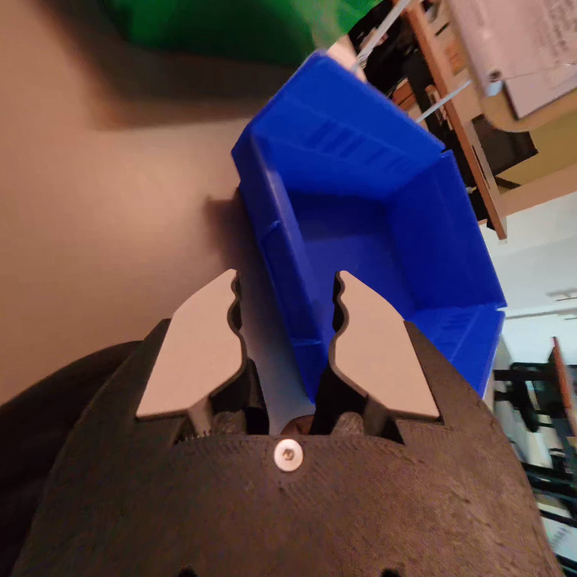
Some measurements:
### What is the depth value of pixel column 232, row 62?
About 0.232 m

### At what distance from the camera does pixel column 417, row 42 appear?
About 1.245 m

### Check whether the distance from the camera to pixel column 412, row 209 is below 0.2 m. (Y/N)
N

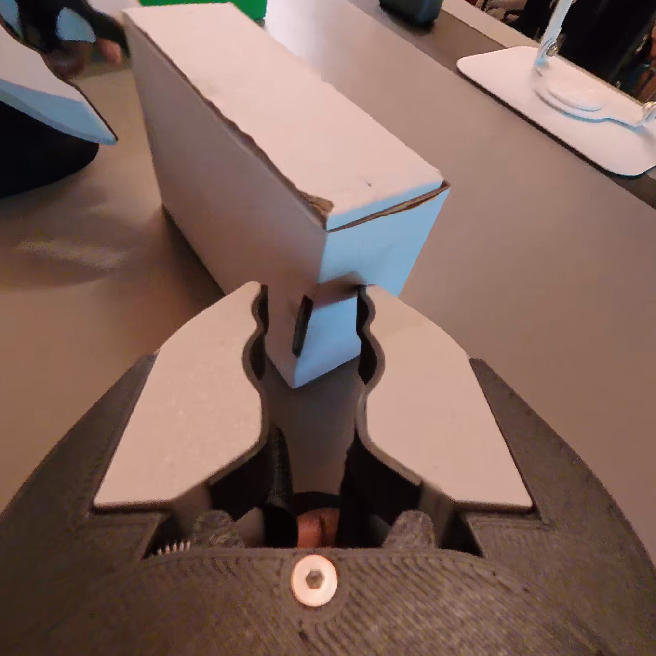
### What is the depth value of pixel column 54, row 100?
About 0.168 m

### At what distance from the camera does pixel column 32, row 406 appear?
About 0.170 m

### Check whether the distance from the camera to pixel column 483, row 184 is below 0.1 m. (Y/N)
N

